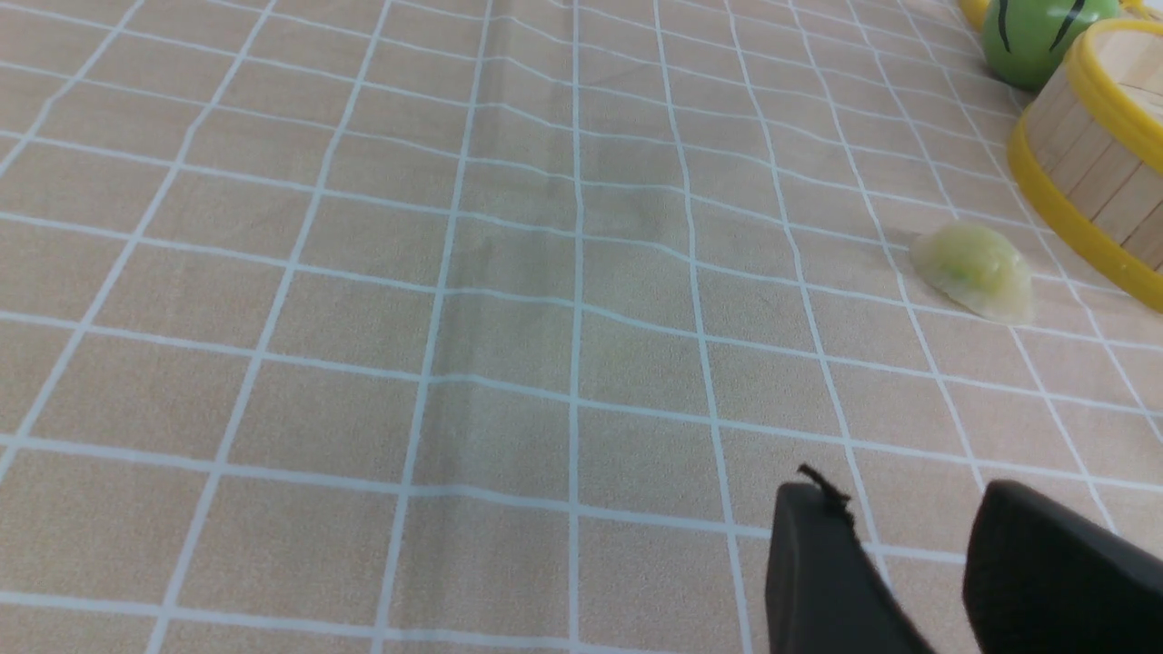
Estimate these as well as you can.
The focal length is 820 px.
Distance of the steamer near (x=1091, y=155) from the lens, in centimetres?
Close to 40.6 cm.
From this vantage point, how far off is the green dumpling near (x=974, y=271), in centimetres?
Approximately 35.2 cm.
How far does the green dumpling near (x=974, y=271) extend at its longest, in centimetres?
I make the green dumpling near (x=974, y=271) about 5.5 cm.
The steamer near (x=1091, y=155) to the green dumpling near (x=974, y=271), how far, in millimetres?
Estimated: 117 mm.
